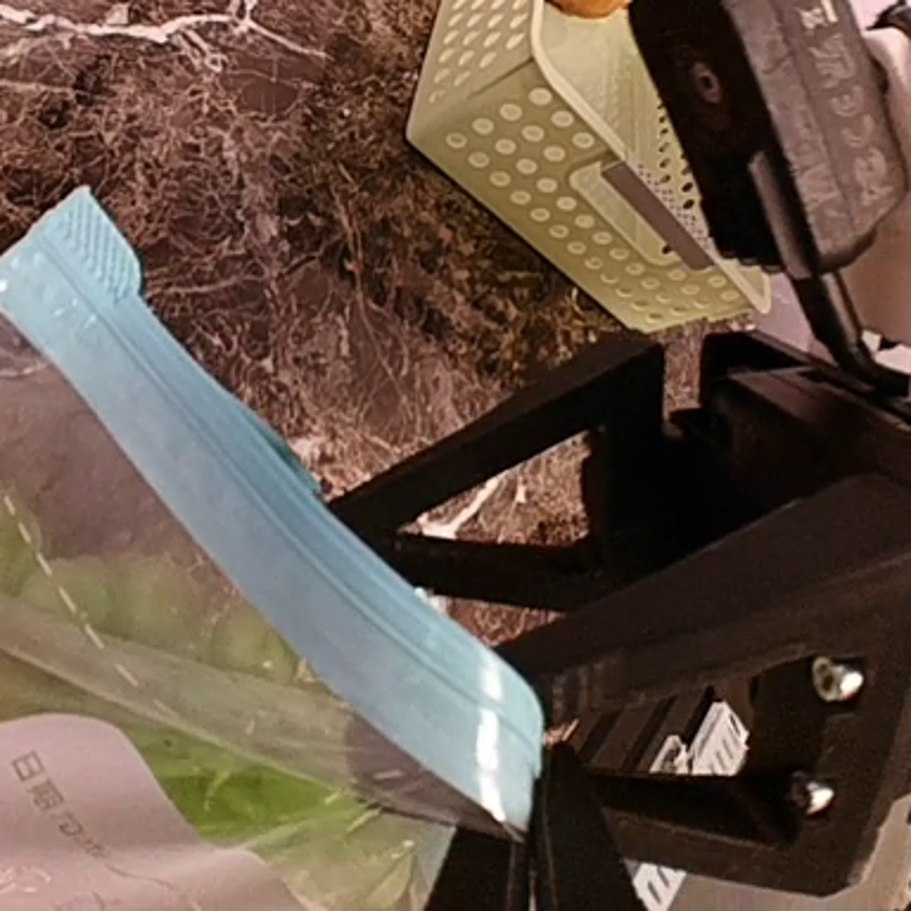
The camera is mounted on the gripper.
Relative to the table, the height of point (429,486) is 10.6 cm.
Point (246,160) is 0.0 cm above the table.
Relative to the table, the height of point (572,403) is 13.0 cm.
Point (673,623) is 17.0 cm above the table.
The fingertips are 15.2 cm off the table.
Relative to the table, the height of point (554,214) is 3.0 cm.
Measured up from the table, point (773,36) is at 19.9 cm.
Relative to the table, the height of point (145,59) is 0.0 cm.
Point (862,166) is 20.2 cm above the table.
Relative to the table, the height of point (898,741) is 19.0 cm.
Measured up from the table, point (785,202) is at 19.0 cm.
